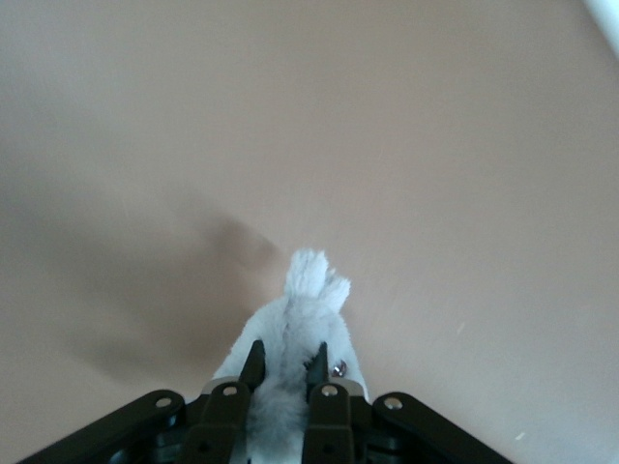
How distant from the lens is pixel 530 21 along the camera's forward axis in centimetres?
31.2

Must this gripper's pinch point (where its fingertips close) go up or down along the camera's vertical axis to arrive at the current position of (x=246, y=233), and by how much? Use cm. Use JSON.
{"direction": "up", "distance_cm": 6.4}

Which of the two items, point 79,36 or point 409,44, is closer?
point 79,36

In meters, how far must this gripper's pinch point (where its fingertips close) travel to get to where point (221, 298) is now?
0.100

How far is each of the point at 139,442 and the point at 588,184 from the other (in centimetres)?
40.7

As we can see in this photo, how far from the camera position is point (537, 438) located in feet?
1.155

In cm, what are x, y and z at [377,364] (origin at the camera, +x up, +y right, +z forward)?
(-10.0, 5.0, 29.0)

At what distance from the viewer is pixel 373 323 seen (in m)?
0.286

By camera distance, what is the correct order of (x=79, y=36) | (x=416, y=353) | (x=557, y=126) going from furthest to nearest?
(x=557, y=126) > (x=416, y=353) > (x=79, y=36)

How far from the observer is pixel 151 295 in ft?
0.769

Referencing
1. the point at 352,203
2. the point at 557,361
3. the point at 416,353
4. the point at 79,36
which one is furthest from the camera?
the point at 557,361

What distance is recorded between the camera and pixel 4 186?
0.206 m

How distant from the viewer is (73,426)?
22.6cm

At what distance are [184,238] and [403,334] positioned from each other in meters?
0.181

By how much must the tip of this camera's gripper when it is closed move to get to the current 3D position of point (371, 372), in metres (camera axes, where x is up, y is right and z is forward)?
(-0.043, 0.056, 0.124)

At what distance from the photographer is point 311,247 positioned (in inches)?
10.45

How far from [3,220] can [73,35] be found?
11.2cm

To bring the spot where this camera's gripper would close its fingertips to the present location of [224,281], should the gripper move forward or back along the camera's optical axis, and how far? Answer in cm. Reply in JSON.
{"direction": "forward", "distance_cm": 8.4}

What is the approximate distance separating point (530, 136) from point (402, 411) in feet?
0.991

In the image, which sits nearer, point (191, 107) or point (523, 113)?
point (191, 107)

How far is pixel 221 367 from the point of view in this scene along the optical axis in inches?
5.83

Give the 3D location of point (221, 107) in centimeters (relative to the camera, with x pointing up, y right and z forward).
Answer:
(8.2, -5.9, 23.9)

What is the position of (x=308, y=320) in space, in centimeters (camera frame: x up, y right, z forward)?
(-3.6, -0.2, 16.0)

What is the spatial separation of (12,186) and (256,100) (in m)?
0.150

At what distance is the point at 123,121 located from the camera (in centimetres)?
22.2

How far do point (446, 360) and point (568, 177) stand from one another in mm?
201

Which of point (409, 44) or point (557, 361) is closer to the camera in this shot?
point (409, 44)
